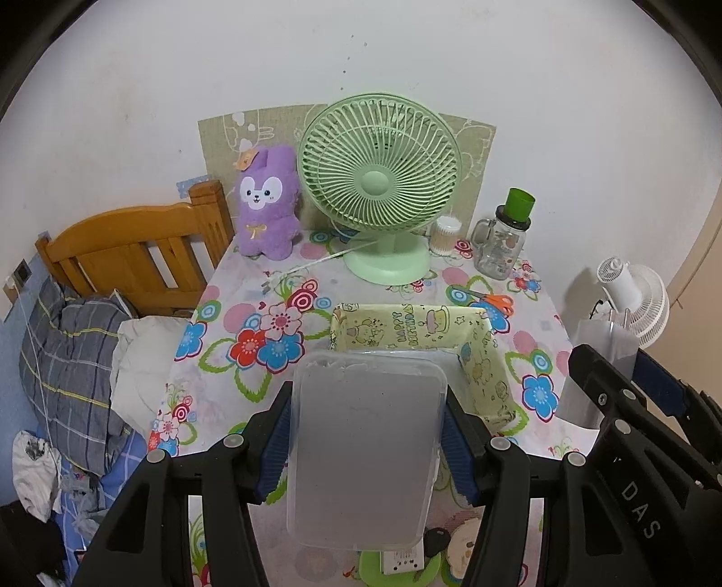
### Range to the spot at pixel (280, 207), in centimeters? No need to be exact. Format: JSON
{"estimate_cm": 47}

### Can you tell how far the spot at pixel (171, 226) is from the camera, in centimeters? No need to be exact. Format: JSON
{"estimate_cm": 53}

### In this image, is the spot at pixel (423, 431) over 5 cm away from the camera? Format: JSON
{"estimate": true}

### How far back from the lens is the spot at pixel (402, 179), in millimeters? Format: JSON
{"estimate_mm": 304}

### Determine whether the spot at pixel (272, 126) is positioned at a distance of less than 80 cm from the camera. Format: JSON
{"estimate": true}

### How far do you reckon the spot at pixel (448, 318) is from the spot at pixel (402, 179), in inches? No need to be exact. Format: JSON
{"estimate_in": 7}

